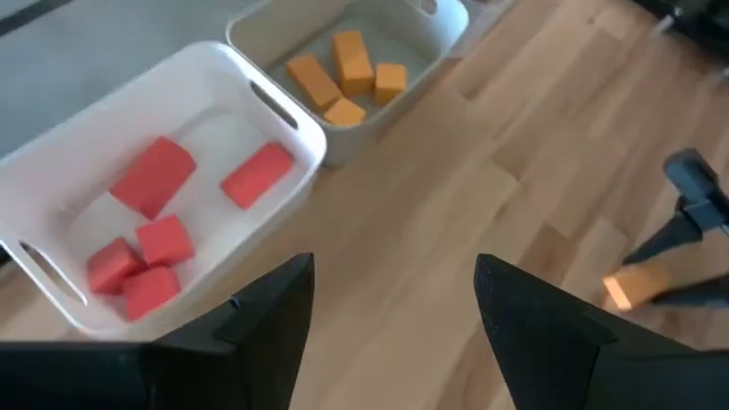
Compared with the red cube at pixel x=115, y=262, does the red block at pixel x=161, y=170 have more room between it and the photo's bottom edge?
Yes.

In image coordinates where y increases downward, which object has the smaller y value: the red cube at pixel x=115, y=262 or the red block at pixel x=161, y=170?
The red block.

